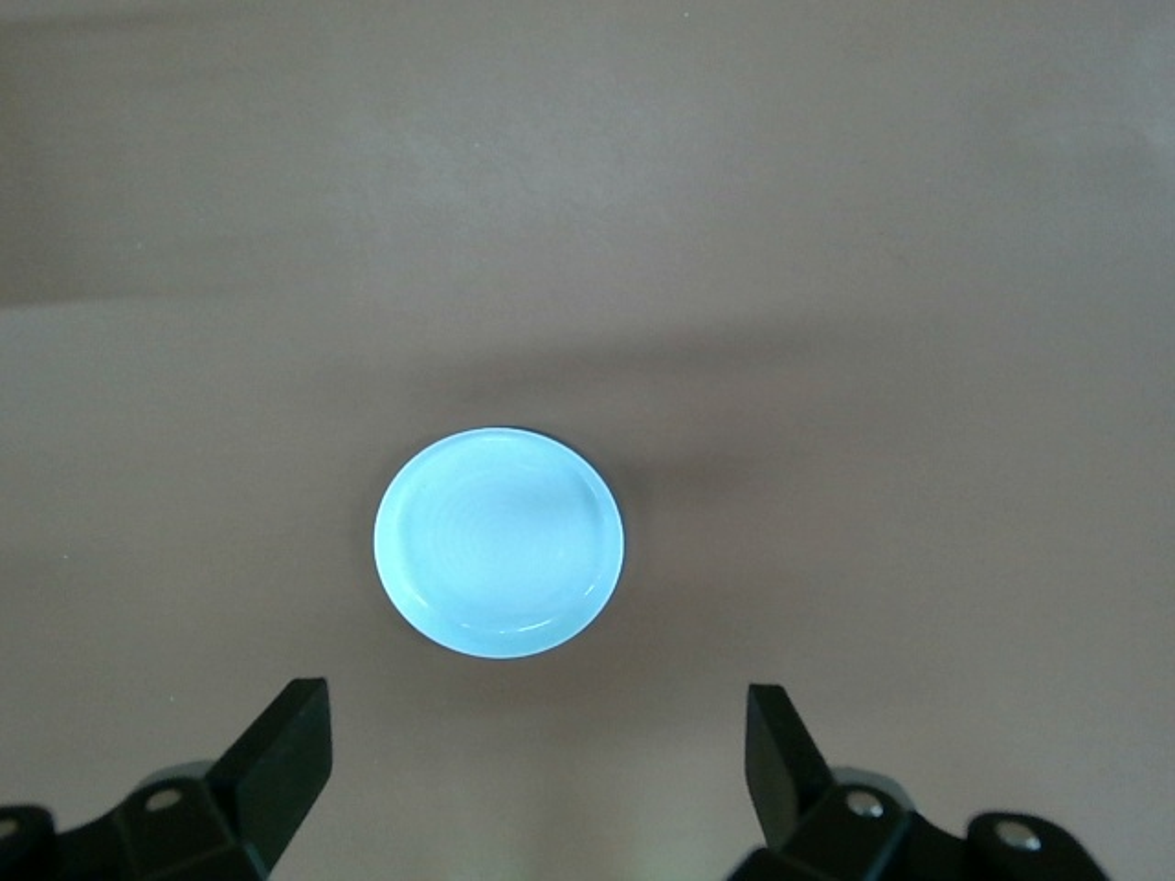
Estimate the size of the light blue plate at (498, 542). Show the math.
Real span ≈ 18.7 cm
Edges: (373, 543), (623, 543)
Span in pixels = 623 - 373 = 250 px
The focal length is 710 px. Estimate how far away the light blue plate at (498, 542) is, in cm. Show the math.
Distance from the camera = focal length * real span / span in pixels = 710 * 18.7 / 250 = 53.1 cm
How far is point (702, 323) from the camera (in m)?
0.513
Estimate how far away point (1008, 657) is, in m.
0.591
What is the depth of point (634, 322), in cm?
51.0
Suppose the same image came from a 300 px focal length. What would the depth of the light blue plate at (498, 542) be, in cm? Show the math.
Distance from the camera = focal length * real span / span in pixels = 300 * 18.7 / 250 = 22.4 cm
